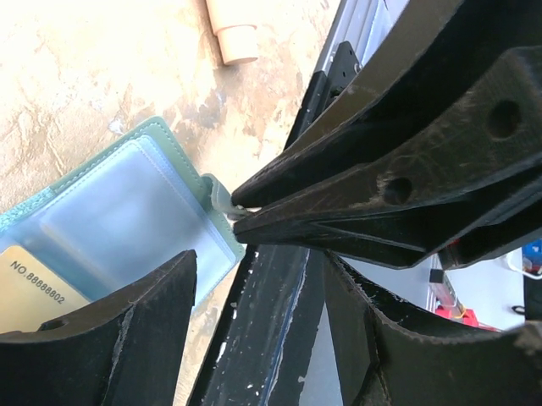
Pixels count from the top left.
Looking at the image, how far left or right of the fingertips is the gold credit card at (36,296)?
Left: 8.6 cm.
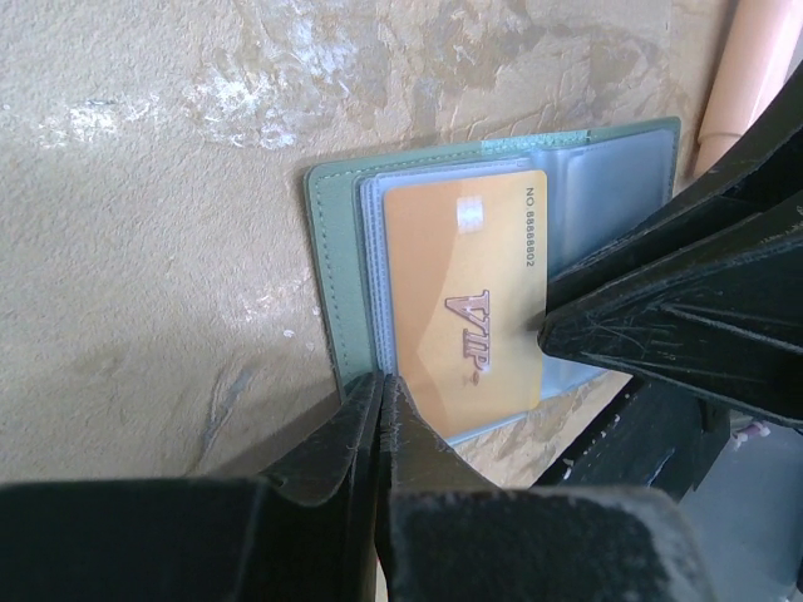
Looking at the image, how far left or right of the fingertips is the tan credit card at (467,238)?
Right: 2.5 cm.
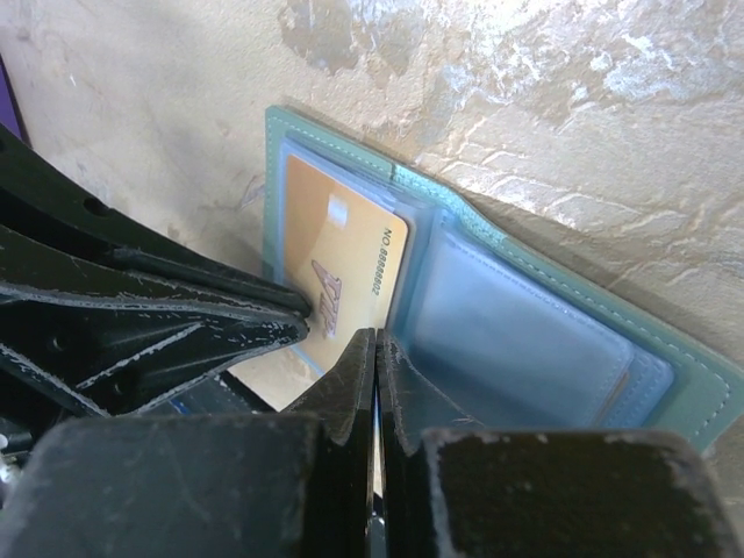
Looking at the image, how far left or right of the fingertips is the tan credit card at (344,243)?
Left: 1.1 cm.
